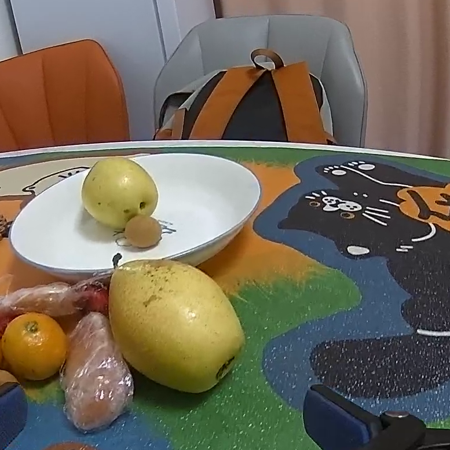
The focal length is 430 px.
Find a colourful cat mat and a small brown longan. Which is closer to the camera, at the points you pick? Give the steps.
Colourful cat mat: at (412, 271), depth ≈ 27.6 cm
Small brown longan: at (142, 232), depth ≈ 33.6 cm
Depths: 27.6 < 33.6
Closer to the camera: colourful cat mat
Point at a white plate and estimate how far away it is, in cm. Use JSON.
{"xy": [209, 213], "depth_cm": 36.6}
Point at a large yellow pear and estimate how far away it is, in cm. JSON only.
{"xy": [174, 326], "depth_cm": 19.8}
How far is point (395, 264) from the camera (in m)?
0.286
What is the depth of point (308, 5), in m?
1.217
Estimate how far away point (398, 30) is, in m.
1.122
